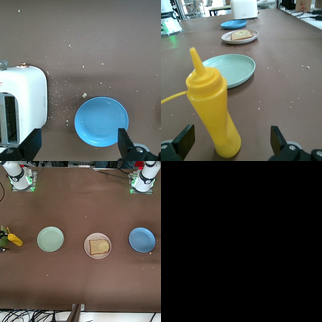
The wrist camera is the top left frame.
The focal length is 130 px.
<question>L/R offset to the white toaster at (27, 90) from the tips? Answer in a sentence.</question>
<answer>Relative to the jaws, the side-to-side position of the white toaster at (27, 90) is 143 millimeters to the left.</answer>
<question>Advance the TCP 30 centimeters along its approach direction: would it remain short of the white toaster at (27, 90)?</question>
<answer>No</answer>
